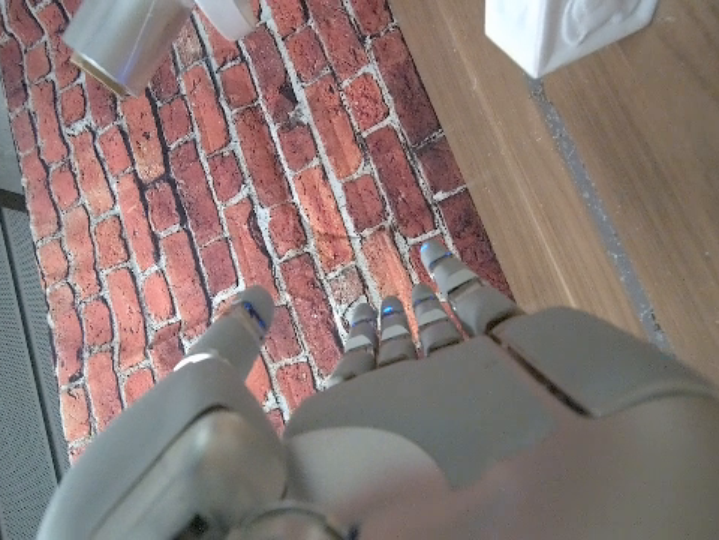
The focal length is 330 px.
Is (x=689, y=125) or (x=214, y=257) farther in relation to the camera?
(x=214, y=257)

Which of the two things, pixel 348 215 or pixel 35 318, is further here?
pixel 35 318

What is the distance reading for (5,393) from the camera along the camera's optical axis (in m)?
1.084

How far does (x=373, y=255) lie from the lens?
0.548m

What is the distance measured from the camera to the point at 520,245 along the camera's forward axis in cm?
41.3

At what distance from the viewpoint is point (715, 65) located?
14.8 cm

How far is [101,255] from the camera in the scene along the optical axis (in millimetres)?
634

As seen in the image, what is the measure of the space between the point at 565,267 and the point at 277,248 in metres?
0.422

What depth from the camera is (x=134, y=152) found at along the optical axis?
2.116 ft

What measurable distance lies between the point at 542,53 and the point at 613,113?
79mm

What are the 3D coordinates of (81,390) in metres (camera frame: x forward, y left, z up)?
(0.587, 0.517, -0.206)

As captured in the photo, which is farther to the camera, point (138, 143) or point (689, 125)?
point (138, 143)

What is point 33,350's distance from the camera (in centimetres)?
122.2

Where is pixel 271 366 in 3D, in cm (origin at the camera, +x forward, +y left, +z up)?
(55.9, 15.1, -15.2)

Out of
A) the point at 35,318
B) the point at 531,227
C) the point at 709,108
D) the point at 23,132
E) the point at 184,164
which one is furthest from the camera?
the point at 35,318

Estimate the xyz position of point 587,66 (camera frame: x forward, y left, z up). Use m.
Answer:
(0.213, -0.138, 0.113)

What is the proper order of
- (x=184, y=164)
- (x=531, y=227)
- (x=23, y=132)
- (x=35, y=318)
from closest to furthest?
(x=531, y=227) < (x=184, y=164) < (x=23, y=132) < (x=35, y=318)

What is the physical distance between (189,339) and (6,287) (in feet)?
4.072

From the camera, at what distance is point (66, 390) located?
59.2 centimetres

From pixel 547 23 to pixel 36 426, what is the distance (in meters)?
1.706

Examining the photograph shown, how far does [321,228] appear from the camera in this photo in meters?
0.573

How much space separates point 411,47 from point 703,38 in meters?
0.486

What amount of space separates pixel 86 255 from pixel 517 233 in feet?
2.534
